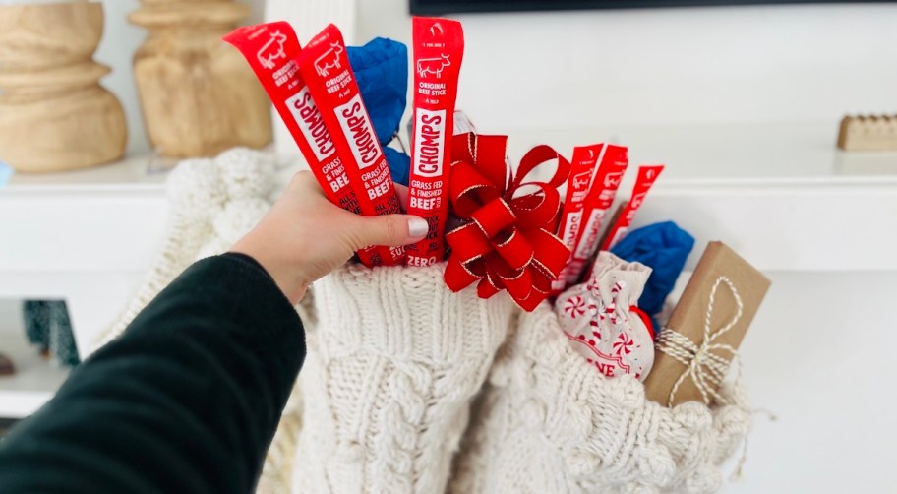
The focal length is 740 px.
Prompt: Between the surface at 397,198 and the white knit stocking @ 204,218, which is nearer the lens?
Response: The surface at 397,198 is nearer the lens.

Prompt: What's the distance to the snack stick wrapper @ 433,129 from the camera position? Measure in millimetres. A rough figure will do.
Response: About 533 mm.

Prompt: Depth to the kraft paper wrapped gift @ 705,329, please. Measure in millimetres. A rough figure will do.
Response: I'd estimate 628 mm.

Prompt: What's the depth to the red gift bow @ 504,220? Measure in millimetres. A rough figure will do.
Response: That's 549 mm.

